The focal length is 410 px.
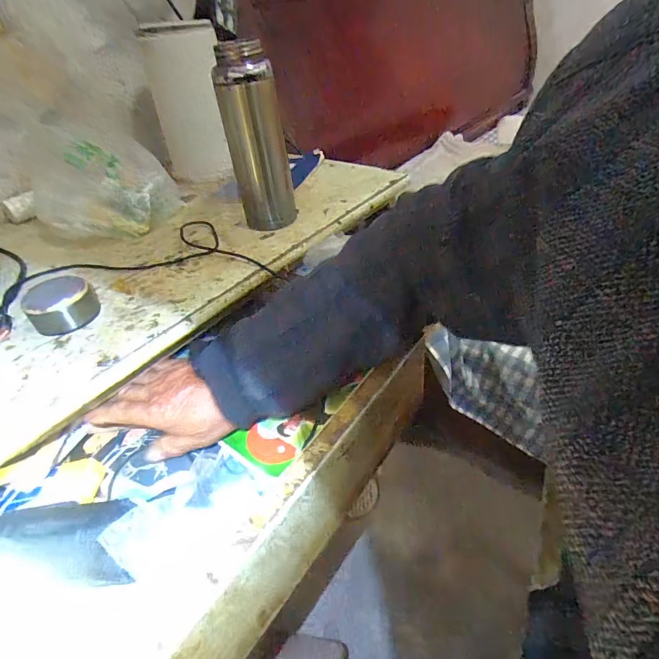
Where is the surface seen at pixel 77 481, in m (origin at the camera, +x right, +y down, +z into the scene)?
(-0.262, 0.158, 0.424)

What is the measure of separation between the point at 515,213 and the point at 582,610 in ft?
1.223

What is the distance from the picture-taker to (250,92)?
47.8cm

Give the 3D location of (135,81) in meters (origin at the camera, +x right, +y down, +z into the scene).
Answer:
(-0.364, -0.463, 0.762)

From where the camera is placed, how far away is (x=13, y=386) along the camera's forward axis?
37.0 centimetres

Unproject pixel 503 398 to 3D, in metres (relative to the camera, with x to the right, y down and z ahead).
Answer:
(0.368, 0.146, 0.861)

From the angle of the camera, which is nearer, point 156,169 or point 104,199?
point 104,199

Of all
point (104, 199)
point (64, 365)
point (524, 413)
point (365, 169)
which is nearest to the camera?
point (64, 365)

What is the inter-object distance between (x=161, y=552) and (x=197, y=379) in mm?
151

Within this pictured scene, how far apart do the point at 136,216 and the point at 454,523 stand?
3.157 ft

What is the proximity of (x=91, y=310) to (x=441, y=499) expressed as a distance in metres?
0.919

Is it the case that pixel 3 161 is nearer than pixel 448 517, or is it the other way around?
pixel 3 161

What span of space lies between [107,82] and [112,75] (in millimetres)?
16

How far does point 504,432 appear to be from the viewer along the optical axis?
2.974ft

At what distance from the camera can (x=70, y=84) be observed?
69.9cm

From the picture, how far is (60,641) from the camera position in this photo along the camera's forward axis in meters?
0.319

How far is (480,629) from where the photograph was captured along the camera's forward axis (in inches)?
33.61

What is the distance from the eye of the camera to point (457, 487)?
1.044m

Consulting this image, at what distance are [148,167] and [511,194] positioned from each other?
54.0 centimetres

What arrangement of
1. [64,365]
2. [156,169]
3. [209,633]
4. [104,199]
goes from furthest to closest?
[156,169], [104,199], [64,365], [209,633]

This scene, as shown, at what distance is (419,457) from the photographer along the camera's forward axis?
1.084 m

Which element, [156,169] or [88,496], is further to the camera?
[156,169]

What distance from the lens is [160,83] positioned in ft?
2.510
